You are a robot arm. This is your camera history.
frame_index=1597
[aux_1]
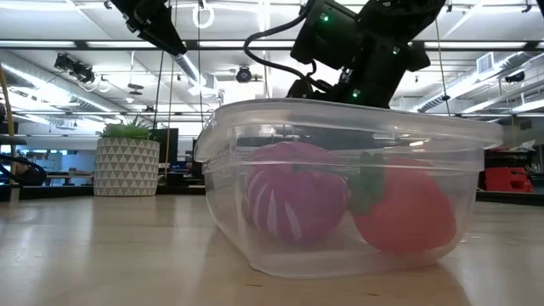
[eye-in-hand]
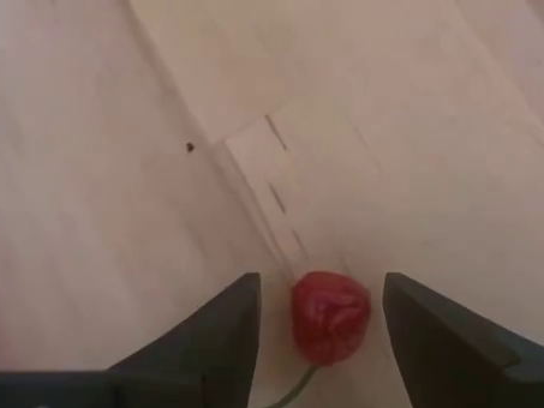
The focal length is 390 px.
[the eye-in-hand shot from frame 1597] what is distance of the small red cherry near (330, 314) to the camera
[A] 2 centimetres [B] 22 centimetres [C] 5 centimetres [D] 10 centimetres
D
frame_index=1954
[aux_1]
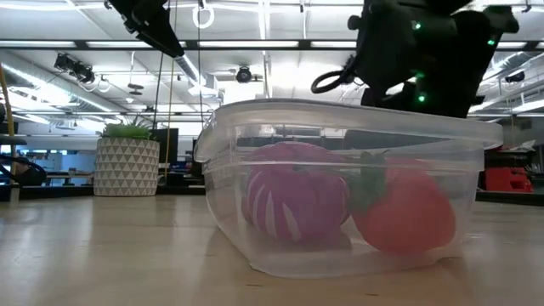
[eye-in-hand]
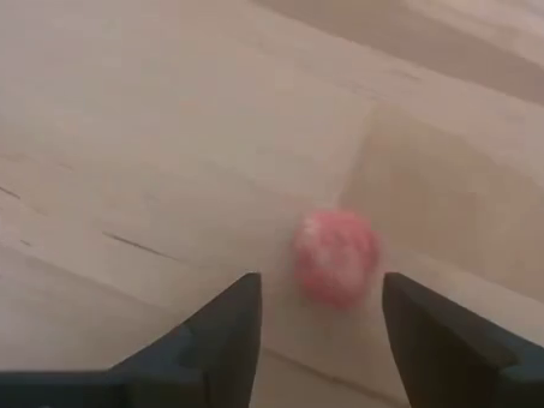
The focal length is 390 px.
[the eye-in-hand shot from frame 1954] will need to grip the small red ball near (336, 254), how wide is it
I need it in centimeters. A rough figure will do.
3 centimetres
